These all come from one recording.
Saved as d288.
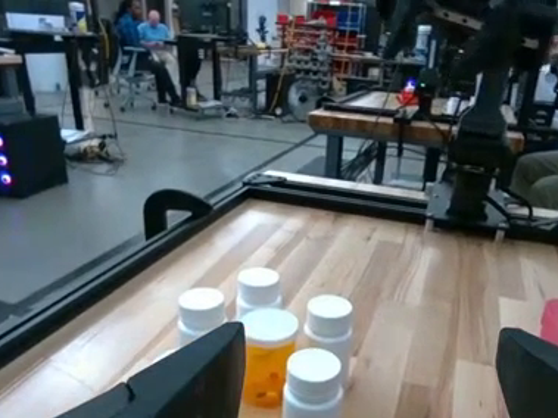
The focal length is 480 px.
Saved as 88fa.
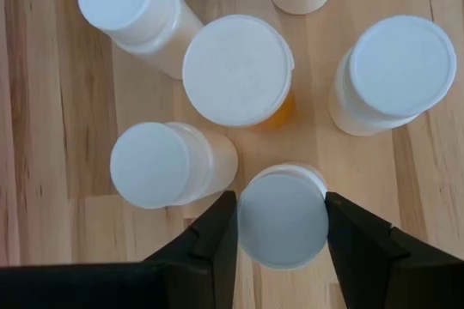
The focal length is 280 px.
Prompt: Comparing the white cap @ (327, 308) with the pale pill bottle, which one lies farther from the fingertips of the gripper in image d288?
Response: the white cap

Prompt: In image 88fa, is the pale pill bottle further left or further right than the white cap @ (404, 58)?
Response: left

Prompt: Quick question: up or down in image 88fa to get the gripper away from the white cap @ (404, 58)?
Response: down

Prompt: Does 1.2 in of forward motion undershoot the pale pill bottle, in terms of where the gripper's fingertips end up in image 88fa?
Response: no

